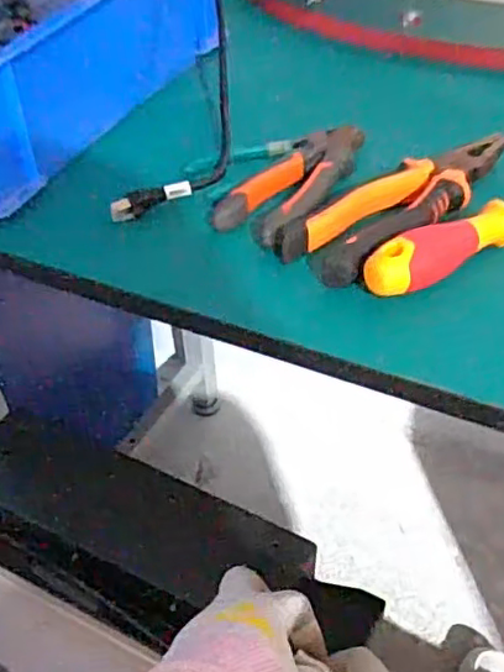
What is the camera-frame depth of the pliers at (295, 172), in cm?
50.7
